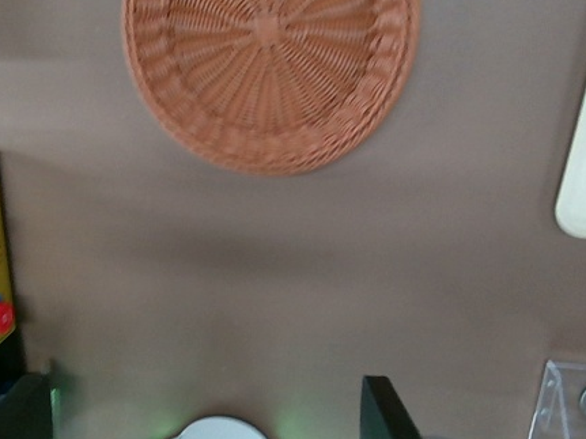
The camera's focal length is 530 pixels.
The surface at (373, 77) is 2.1cm above the tabletop.
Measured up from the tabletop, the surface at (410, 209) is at 0.0cm.
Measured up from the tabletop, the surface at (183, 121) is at 3.7cm.
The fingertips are 46.2cm off the tabletop.
